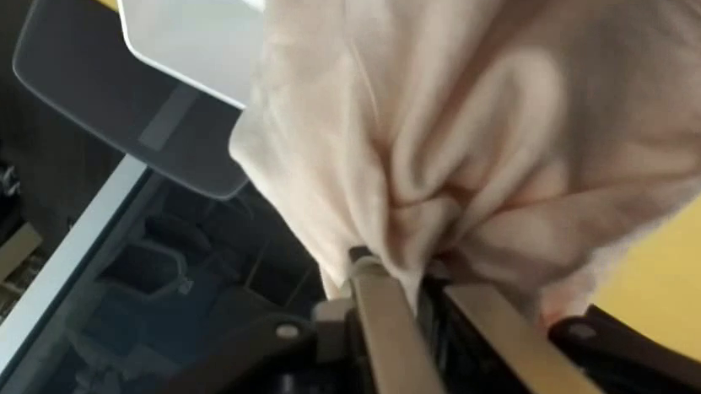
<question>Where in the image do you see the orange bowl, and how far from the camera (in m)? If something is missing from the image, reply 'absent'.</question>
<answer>absent</answer>
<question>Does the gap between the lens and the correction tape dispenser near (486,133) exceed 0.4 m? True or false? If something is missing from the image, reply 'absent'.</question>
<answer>absent</answer>
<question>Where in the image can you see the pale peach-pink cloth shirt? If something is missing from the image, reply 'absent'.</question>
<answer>(496,90)</answer>
